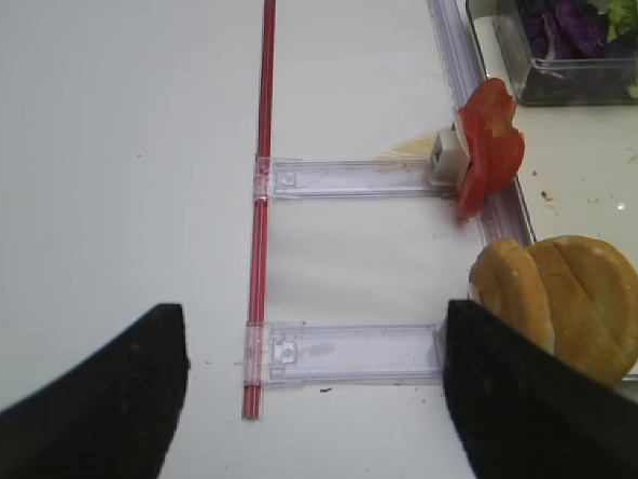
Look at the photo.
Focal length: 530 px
Q1. Let me know the depth of the point at (582,90).
A1. Approximately 42.4 centimetres.

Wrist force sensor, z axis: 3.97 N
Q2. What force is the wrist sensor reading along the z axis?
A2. The wrist sensor reads 3.97 N along the z axis.

Q3. What's the camera's distance to the white worktop located at (107,145)?
A3. Approximately 42.0 centimetres.

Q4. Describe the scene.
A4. A white surface holds a frame-like fixture made of clear plastic strips and a long thin red rod. On the right are round, tan, bread-like pieces, a red item that looks like a tomato slice, and a clear bin of purple and green leafy bits. Two dark, blurry gripper fingers show at the bottom.

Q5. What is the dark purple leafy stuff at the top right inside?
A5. A clear container.

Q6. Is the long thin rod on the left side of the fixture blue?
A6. No, it's red.

Q7. How far is the point at (207,255) from where the picture was taken?
A7. Approximately 37.0 centimetres.

Q8. what is distance between the point at (625,85) and the white worktop located at (107,145)
A8. Approximately 41.5 centimetres.

